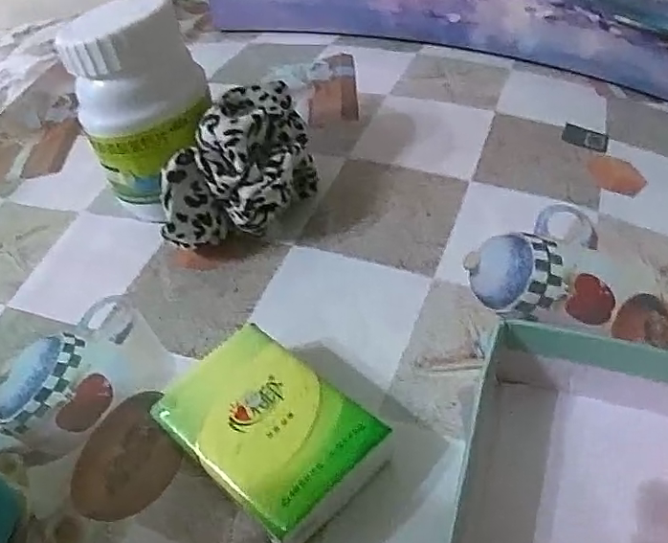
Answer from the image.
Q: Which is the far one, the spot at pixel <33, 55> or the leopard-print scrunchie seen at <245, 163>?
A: The spot at pixel <33, 55>.
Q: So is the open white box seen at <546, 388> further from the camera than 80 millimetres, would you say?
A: Yes.
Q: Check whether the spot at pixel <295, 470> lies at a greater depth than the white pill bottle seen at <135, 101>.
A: No.
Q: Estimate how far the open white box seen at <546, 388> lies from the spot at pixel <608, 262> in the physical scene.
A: 7.6 centimetres.
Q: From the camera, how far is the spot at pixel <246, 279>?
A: 24.4 centimetres.
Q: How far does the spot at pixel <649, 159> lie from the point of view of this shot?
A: 28.3 centimetres.
